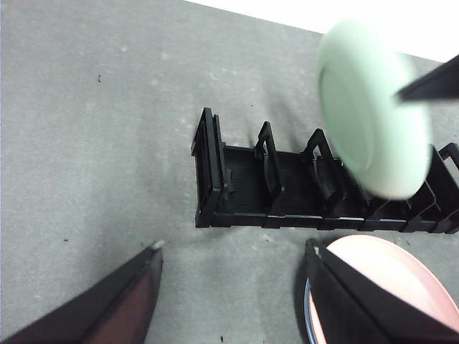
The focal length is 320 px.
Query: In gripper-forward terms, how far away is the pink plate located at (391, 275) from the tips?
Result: roughly 23.1cm
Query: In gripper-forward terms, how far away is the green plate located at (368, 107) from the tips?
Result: roughly 16.7cm
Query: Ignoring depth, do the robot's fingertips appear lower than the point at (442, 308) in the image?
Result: no
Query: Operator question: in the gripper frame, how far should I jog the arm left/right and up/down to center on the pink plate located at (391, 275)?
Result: right: 19.3cm; down: 19.1cm
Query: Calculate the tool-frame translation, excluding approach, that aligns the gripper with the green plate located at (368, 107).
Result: right: 11.0cm; up: 2.6cm
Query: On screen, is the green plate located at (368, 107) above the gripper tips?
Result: yes
